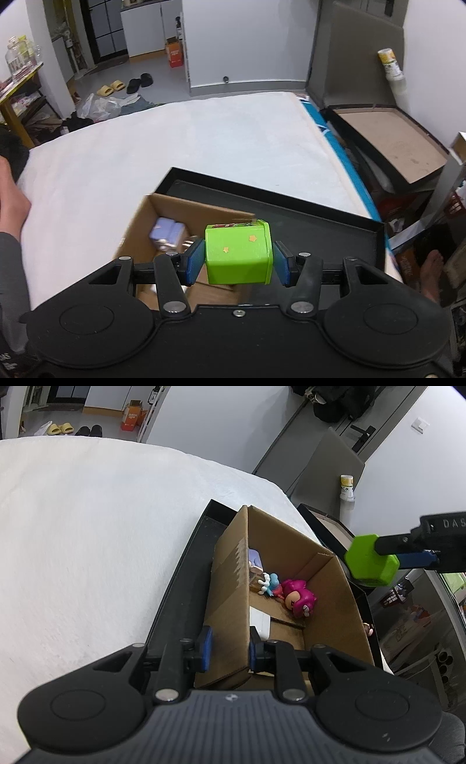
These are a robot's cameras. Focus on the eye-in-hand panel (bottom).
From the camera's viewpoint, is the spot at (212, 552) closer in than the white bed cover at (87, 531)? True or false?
false
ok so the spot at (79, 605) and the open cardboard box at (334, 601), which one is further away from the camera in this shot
Probably the open cardboard box at (334, 601).
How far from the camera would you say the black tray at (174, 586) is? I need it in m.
Somewhere near 0.242m.
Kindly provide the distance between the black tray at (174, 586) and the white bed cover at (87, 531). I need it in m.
Somewhere around 0.139m.
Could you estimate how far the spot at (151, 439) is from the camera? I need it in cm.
Looks like 115.1cm.
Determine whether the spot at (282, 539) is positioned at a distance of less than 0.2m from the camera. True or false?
false
